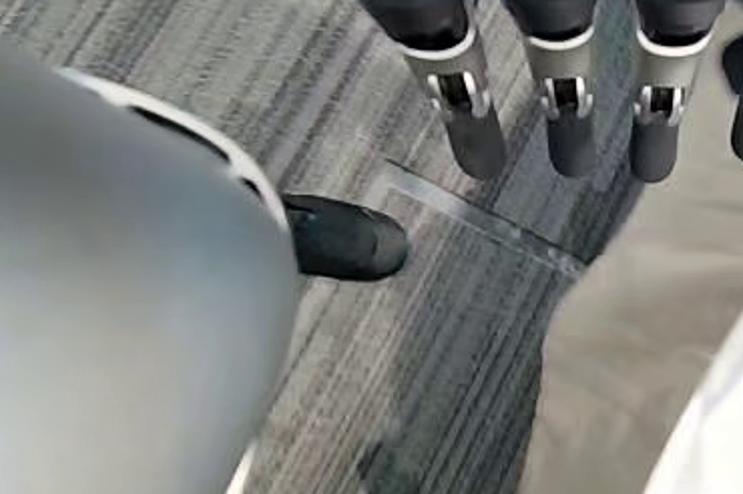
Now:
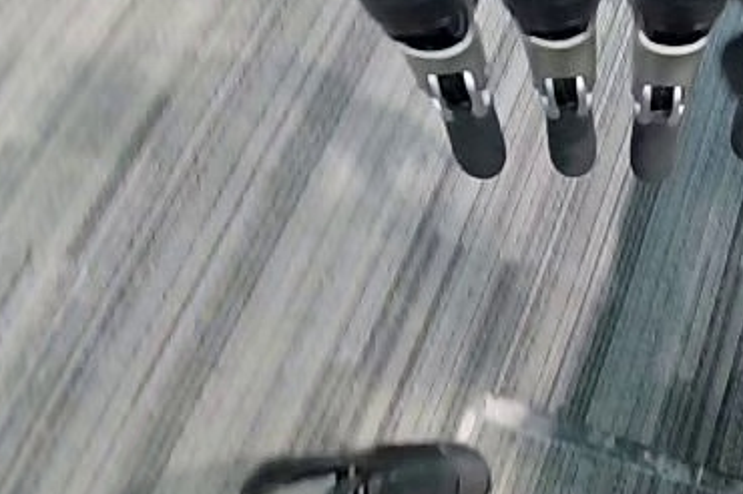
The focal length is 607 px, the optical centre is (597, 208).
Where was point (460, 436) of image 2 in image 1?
[368, 198]
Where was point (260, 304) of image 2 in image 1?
[173, 31]
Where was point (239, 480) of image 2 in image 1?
hidden
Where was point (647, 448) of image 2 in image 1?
[553, 245]
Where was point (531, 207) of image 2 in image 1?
out of view
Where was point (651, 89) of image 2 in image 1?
on the gripper
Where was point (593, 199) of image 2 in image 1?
hidden
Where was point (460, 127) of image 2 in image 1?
on the gripper
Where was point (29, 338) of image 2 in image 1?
out of view
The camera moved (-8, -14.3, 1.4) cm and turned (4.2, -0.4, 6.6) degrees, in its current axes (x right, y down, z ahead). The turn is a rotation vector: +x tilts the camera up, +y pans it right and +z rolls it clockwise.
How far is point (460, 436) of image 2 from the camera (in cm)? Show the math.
In image 1: (368, 198)
Lens distortion: small
Without the rotation = (368, 198) rotated by (-4.2, 0.4, -6.6) degrees = (375, 269)
Shift in y = 269 − 436 = -167 px
Pixels from centre = 269 − 208 = 61 px
Depth = (focal length × move down − pixels from centre × move ahead) ÷ shift = (607 × (-14.3) − 61 × 1.4) ÷ (-167) = (-8680.1 − 85.4) ÷ (-167) = -8765.5 ÷ (-167) = 52.5 cm
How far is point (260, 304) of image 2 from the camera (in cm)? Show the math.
In image 1: (173, 31)
Lens distortion: small
Without the rotation = (173, 31) rotated by (-4.2, 0.4, -6.6) degrees = (171, 127)
Shift in y = 127 − 304 = -177 px
Pixels from centre = 127 − 208 = -81 px
Depth = (focal length × move down − pixels from centre × move ahead) ÷ shift = (607 × (-14.3) − (-81) × 1.4) ÷ (-177) = (-8680.1 − (-113.4)) ÷ (-177) = -8566.7 ÷ (-177) = 48.4 cm
